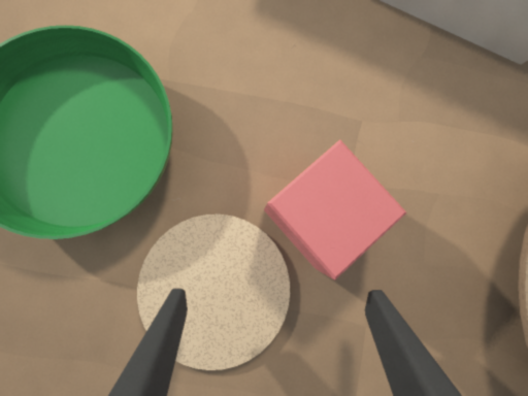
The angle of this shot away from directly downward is 7°.
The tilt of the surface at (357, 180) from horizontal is 0°.
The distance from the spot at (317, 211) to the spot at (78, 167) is 144 mm.
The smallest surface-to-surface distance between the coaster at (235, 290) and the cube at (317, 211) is 9 mm.
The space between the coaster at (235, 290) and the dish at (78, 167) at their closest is 22 mm.
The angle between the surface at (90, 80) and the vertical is 90°.
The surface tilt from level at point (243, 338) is 0°.
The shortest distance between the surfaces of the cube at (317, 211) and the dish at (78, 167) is 60 mm.
